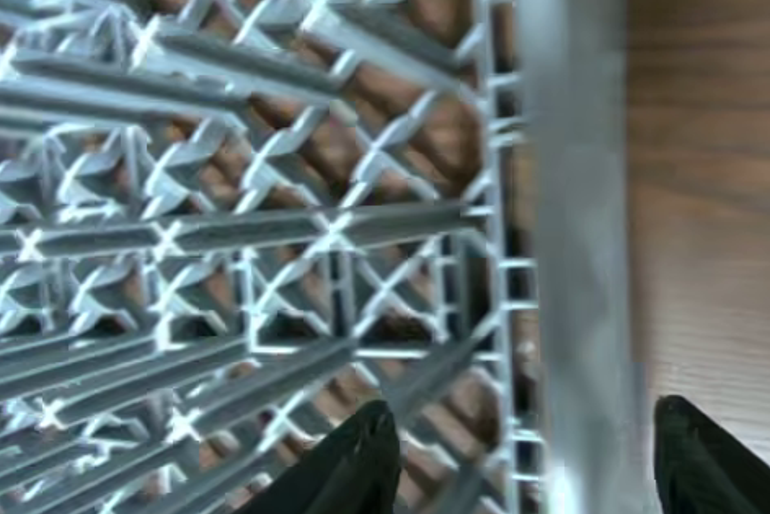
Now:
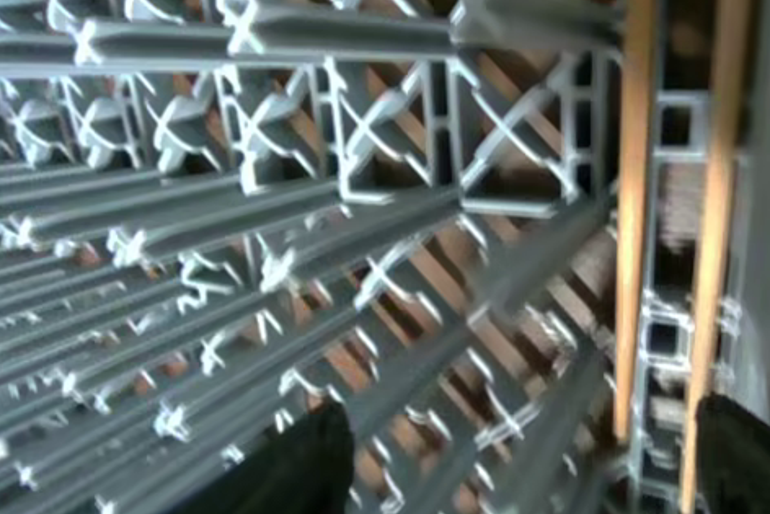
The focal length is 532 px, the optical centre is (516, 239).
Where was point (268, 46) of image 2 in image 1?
[187, 250]
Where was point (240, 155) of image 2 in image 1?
[156, 316]
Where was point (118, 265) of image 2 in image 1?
[14, 428]
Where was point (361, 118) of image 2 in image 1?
[269, 282]
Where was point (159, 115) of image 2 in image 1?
[80, 281]
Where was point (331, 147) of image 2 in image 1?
[242, 308]
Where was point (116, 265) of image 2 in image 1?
[13, 428]
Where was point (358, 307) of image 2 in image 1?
[262, 451]
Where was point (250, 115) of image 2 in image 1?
[168, 280]
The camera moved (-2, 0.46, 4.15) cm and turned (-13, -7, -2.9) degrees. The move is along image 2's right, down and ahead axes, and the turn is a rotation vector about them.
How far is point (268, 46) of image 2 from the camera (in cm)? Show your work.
In image 1: (187, 250)
Lens distortion: small
Without the rotation = (187, 250) rotated by (13, 7, 2.9) degrees = (267, 116)
Parallax in y = 116 - 46 = 70 px
Pixels from centre = 116 - 239 = -123 px
Depth = (focal length * move down - pixels from centre * move ahead) / parallax = (532 * 0.46 - (-123) * 4.15) / 70 = (244.72 - (-510.45)) / 70 = 755.17 / 70 = 10.8 cm
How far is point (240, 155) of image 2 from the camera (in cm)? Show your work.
In image 1: (156, 316)
Lens distortion: small
Without the rotation = (156, 316) rotated by (13, 7, 2.9) degrees = (245, 178)
Parallax in y = 178 - 155 = 23 px
Pixels from centre = 178 - 239 = -61 px
Depth = (focal length * move down - pixels from centre * move ahead) / parallax = (532 * 0.46 - (-61) * 4.15) / 23 = (244.72 - (-253.15)) / 23 = 497.87 / 23 = 21.6 cm
